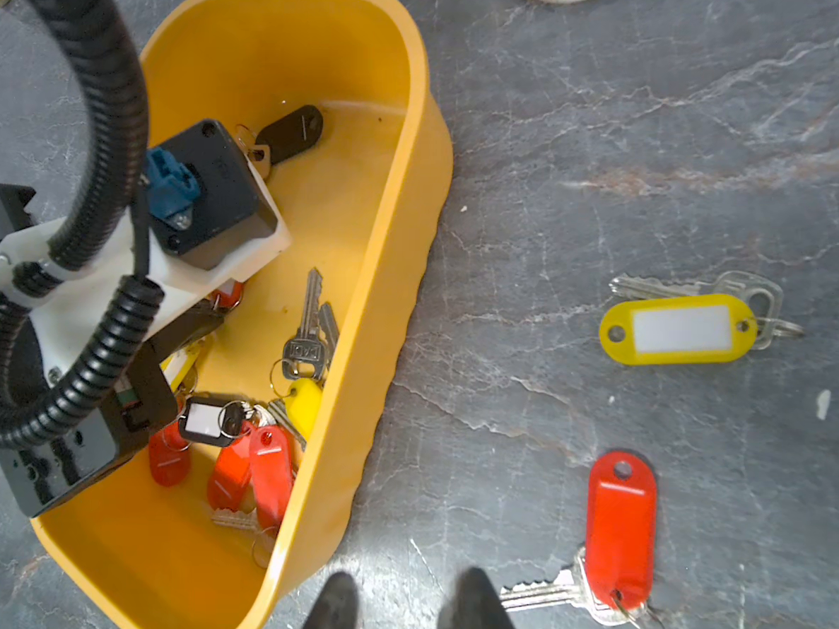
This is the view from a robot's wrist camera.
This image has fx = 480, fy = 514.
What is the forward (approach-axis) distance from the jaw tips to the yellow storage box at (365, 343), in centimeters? Roughly 8.4cm
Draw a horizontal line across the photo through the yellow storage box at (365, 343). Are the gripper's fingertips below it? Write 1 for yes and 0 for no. 1
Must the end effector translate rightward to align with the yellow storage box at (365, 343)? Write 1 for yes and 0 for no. 0
